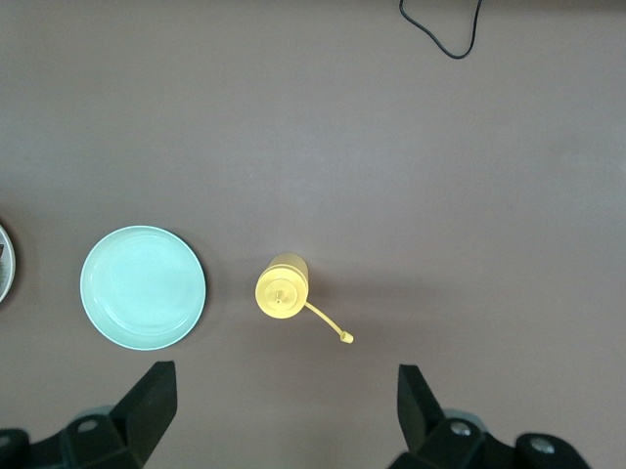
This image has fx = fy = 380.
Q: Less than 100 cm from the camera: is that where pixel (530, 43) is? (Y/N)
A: Y
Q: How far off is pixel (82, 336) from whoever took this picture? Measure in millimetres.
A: 622 mm
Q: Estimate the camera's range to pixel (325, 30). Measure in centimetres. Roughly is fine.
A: 58 cm
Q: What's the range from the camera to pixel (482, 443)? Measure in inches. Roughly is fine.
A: 4 in
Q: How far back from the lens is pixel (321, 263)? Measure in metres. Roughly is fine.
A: 0.61 m
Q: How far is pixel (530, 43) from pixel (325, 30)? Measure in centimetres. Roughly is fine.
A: 32 cm
